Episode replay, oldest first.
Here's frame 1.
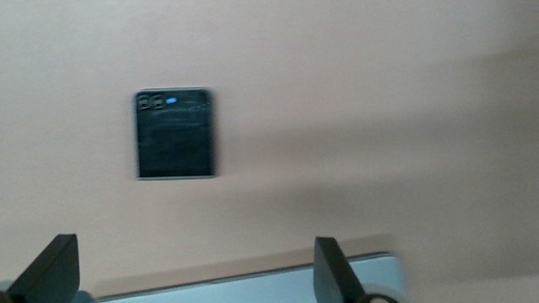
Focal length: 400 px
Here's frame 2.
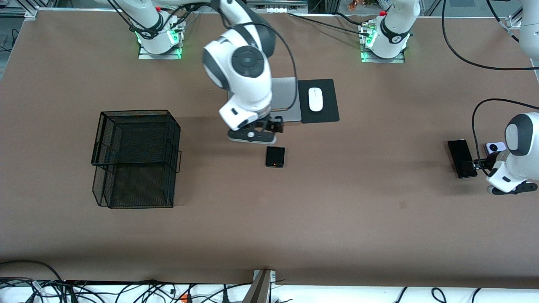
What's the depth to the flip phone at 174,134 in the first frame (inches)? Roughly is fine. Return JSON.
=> {"result_in": 15}
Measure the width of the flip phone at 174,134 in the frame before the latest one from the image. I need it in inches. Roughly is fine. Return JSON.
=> {"result_in": 3}
